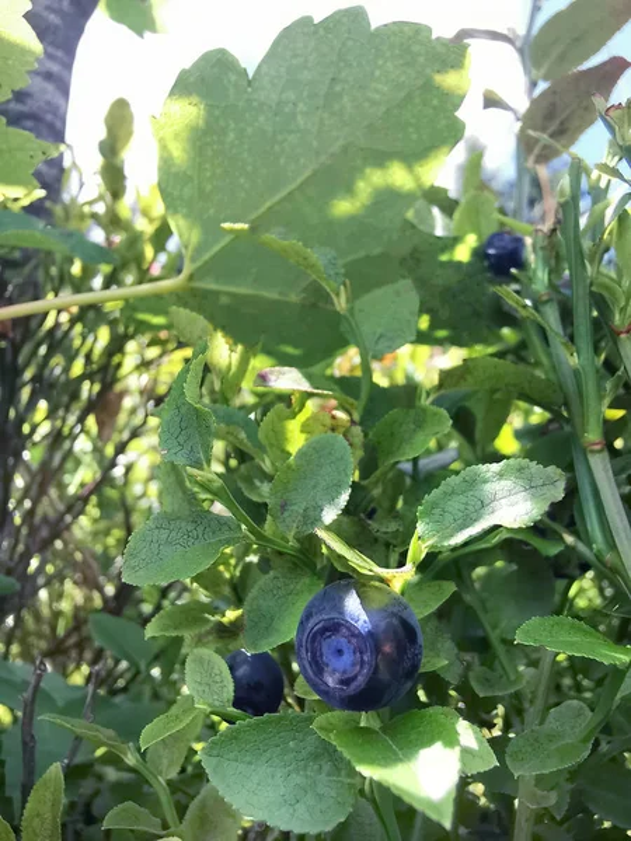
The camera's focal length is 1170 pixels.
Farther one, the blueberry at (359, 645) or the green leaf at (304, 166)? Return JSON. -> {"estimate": "green leaf"}
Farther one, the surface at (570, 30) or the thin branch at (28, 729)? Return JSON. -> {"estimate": "surface at (570, 30)"}
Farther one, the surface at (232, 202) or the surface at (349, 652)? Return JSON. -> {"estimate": "surface at (232, 202)"}
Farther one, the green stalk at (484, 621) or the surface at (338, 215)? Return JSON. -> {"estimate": "surface at (338, 215)"}
